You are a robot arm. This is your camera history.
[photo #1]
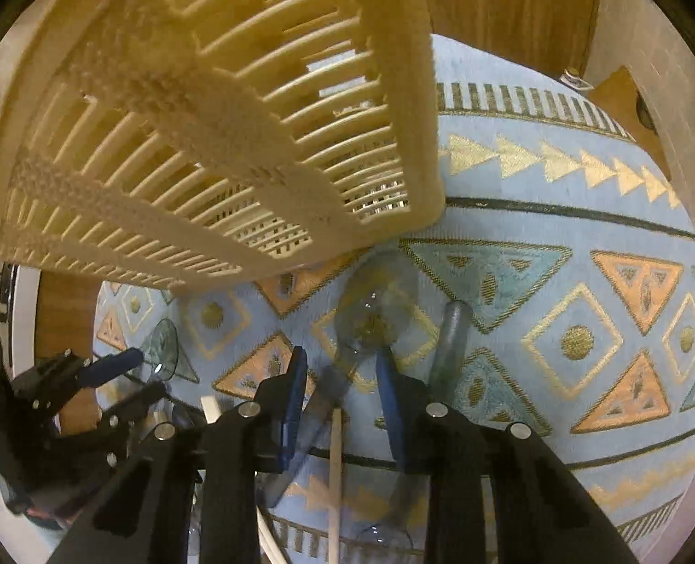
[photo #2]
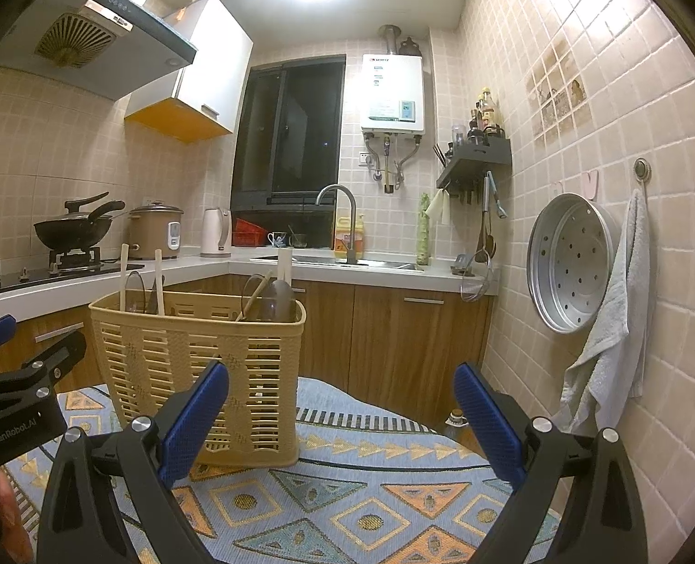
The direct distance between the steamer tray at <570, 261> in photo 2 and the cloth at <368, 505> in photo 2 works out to 0.581 m.
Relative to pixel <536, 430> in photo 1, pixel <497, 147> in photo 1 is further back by 0.030 m.
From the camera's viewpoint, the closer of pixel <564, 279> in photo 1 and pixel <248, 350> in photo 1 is pixel <564, 279> in photo 1.
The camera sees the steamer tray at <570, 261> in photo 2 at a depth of 0.461 m.
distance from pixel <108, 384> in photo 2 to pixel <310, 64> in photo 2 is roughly 2.025 m
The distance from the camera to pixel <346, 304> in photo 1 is 0.148 m.
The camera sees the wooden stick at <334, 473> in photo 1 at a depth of 0.132 m.
